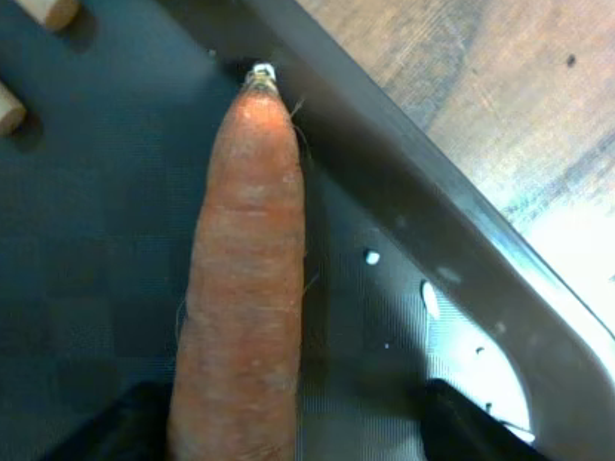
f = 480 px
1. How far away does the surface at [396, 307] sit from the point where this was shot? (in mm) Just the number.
94
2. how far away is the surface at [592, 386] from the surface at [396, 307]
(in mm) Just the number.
36
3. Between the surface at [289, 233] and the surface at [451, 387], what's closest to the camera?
surface at [289, 233]
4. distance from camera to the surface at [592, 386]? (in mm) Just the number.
86
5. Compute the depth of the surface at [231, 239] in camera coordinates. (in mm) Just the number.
72
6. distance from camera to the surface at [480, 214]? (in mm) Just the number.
77
